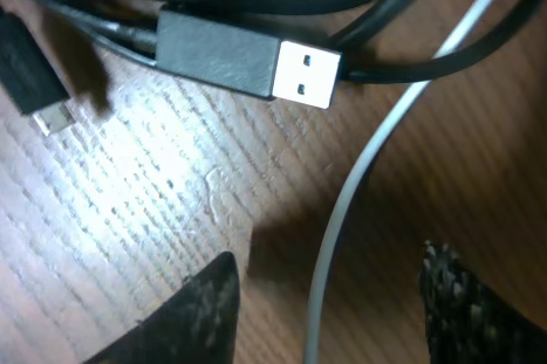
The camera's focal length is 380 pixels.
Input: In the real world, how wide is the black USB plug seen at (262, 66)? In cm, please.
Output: 1.3 centimeters.
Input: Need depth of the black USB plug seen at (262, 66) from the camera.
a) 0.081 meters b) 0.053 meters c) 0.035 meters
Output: a
